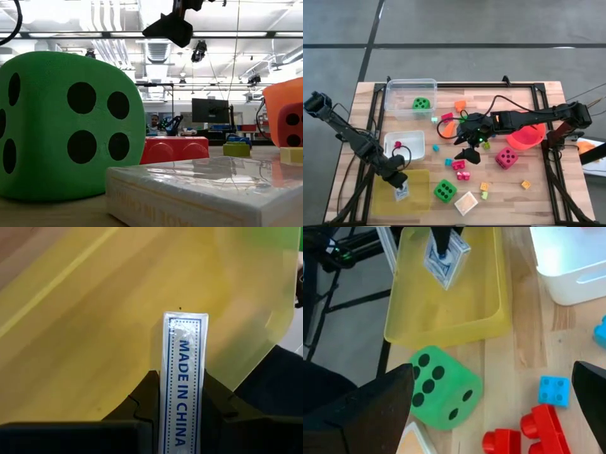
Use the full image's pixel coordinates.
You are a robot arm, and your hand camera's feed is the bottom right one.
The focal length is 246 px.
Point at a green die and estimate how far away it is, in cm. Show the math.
Position in the image: (441, 387)
Opposite edges: (417, 418), (457, 361)
Size in the image = √((457 − 417)² + (418 − 361)²) = 70 px
Physical size ≈ 7.8 cm
Depth = focal length × physical size ÷ size in the image = 246 × 7.8 ÷ 70 = 27.4 cm
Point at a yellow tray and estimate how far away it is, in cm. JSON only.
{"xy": [444, 313], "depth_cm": 42.4}
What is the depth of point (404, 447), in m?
0.329
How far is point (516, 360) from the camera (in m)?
0.335
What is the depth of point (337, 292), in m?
2.276
